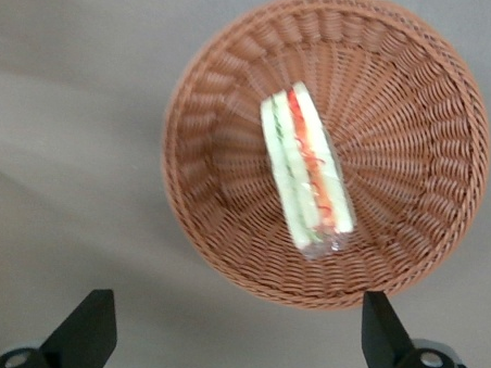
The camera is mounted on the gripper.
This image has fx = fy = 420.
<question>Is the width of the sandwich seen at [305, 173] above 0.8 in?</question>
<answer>Yep</answer>
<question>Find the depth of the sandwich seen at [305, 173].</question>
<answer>13.2 in</answer>
